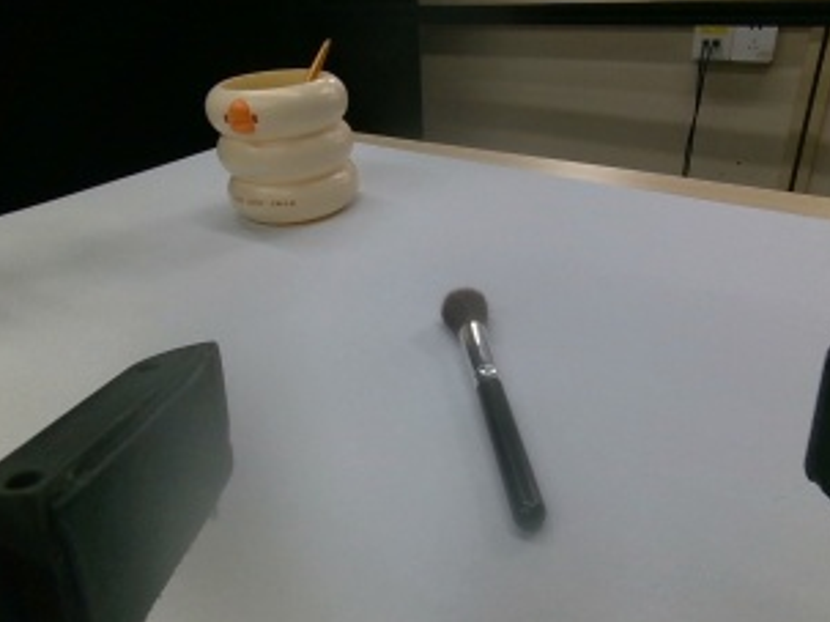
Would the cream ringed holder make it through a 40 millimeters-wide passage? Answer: no
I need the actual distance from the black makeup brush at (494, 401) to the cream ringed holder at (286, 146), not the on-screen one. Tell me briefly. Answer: It comes to 273 millimeters.
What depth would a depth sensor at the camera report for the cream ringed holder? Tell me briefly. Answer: Around 423 millimeters.
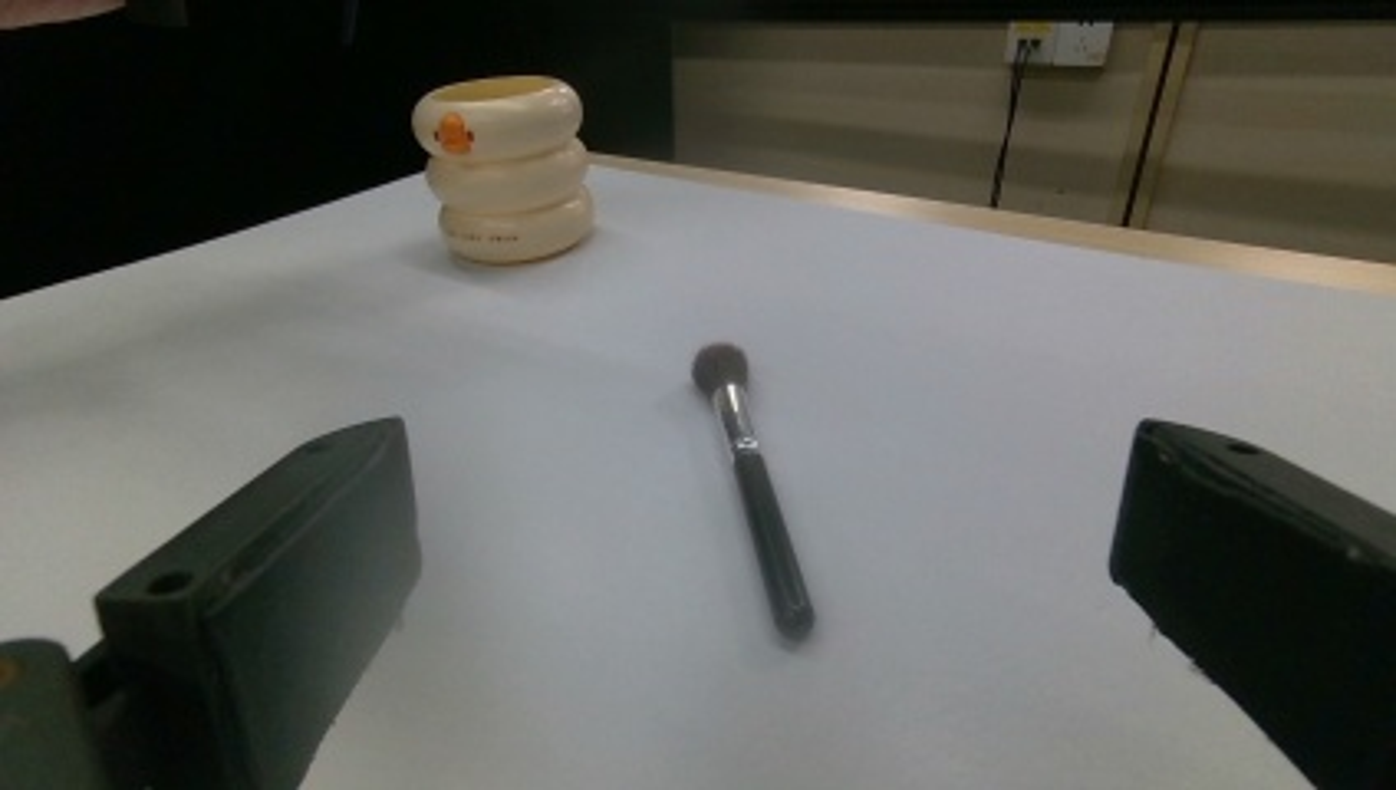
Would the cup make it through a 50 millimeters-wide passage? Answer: no
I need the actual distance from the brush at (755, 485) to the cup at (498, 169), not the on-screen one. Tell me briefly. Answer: It comes to 276 millimeters.
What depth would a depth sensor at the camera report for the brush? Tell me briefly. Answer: Around 245 millimeters.
